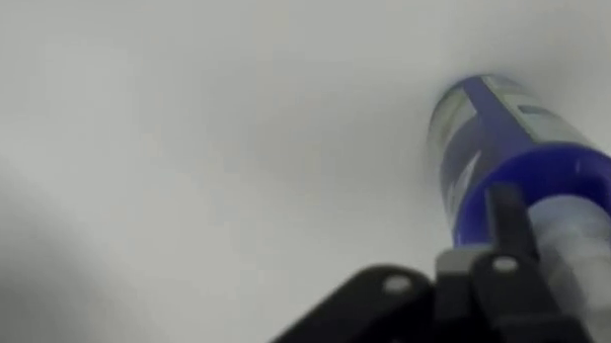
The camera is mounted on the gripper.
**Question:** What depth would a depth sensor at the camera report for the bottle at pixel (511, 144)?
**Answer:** 182 millimeters

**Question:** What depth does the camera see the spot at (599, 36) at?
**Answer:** 295 millimeters

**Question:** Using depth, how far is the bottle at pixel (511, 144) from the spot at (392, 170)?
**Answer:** 143 millimeters

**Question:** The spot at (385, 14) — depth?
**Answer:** 307 millimeters

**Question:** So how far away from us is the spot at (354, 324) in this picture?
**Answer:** 110 millimeters

